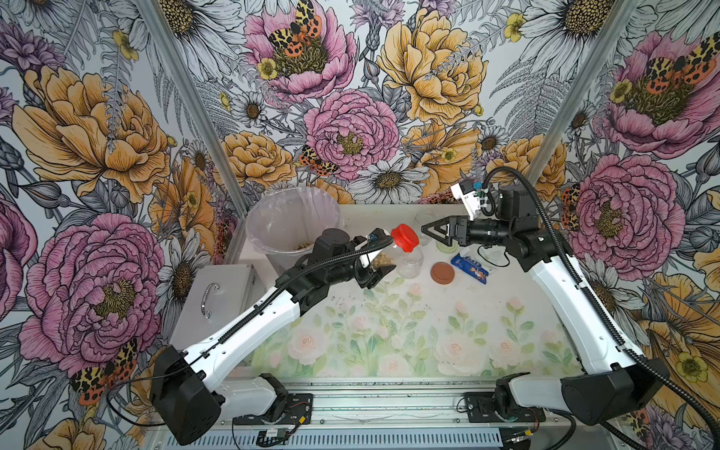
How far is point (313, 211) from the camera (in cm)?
92.8
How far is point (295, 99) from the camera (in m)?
0.918
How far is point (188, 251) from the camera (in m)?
0.895
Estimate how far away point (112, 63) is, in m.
0.629
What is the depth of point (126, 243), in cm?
66.3
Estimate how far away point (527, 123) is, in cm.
99.0
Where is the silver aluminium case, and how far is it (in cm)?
(211, 288), 77.0 cm
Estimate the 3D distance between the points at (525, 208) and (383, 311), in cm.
55.5
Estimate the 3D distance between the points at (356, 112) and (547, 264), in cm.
74.0
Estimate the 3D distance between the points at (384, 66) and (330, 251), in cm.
62.6
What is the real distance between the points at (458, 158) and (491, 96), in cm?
24.0
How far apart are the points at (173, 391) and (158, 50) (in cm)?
84.6
